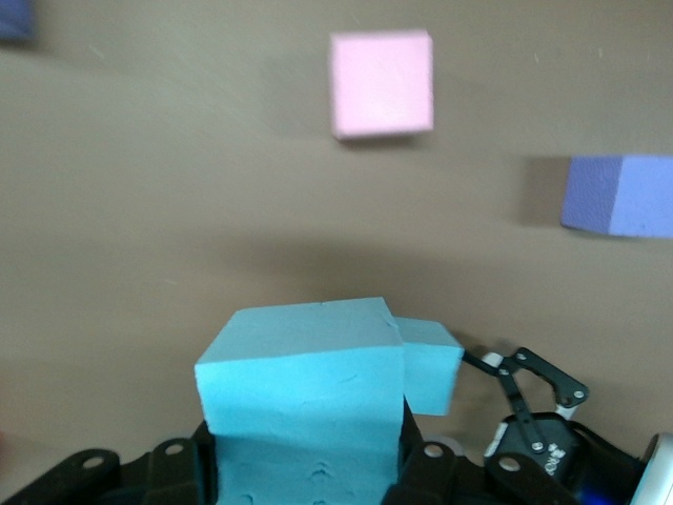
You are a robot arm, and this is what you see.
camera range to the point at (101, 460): 10.8cm
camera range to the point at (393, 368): 12.1cm
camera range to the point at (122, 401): 36.0cm
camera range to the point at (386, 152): 33.5cm
